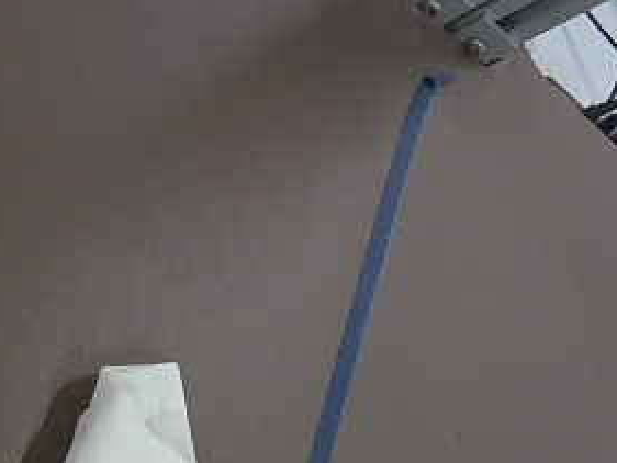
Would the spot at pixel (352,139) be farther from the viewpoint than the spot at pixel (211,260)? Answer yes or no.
yes
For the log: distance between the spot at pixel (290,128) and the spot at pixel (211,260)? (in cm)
about 7.6 cm
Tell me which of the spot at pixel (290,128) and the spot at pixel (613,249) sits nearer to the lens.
the spot at pixel (290,128)
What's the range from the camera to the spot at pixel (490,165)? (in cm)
about 52.1 cm
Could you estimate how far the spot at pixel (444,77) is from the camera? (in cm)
about 51.4 cm
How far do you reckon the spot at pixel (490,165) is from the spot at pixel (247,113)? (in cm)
about 15.0 cm
